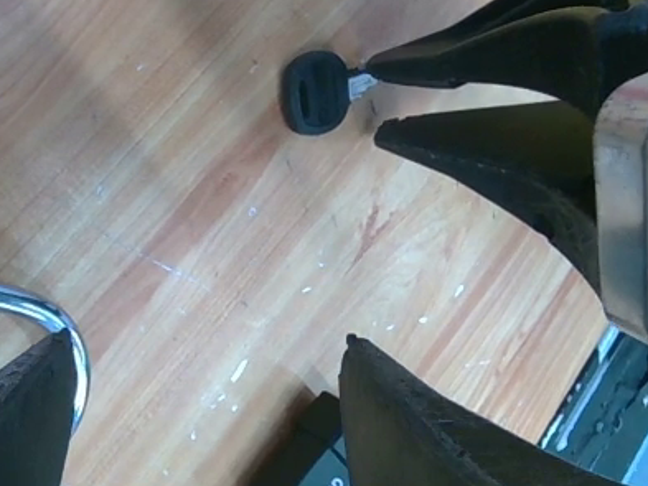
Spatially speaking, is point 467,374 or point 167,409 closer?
point 167,409

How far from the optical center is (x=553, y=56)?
0.18m

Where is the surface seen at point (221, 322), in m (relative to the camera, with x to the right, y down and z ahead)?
(-0.034, 0.026, 0.232)

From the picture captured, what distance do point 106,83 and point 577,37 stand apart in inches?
4.50

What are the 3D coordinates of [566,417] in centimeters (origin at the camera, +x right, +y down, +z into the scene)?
(13.8, 10.2, 43.5)

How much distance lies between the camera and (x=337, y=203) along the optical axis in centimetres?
26.1

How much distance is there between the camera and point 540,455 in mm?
93

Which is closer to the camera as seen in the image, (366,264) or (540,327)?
(366,264)

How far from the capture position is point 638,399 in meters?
0.50

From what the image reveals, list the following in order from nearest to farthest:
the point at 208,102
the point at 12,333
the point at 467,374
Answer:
the point at 12,333, the point at 208,102, the point at 467,374

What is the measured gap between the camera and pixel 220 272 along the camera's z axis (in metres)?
0.23

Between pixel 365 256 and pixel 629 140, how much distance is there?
0.18m

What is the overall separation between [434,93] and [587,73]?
130mm

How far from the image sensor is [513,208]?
21.4cm

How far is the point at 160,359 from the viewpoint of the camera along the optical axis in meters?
0.22

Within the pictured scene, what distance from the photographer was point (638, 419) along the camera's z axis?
1.664 feet

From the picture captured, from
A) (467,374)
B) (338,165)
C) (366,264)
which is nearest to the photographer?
(338,165)

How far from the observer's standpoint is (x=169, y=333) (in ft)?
0.71

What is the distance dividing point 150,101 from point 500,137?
10.5 centimetres

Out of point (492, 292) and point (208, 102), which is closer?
point (208, 102)

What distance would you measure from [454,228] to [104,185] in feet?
0.56

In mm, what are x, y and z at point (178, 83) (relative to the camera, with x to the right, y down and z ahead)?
(-42, -46, 203)

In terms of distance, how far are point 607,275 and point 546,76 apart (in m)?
0.08
